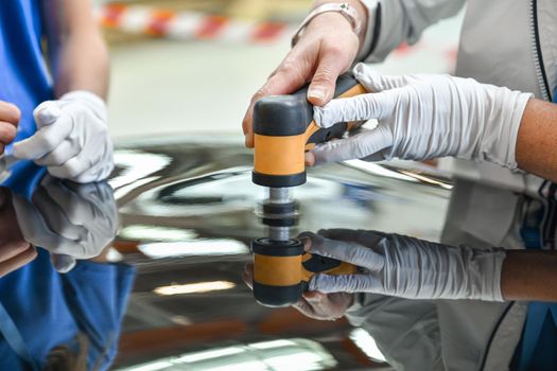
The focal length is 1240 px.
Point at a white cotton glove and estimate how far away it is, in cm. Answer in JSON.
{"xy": [424, 119], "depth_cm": 121.0}
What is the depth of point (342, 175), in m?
1.27
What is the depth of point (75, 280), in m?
0.99
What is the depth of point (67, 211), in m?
1.17
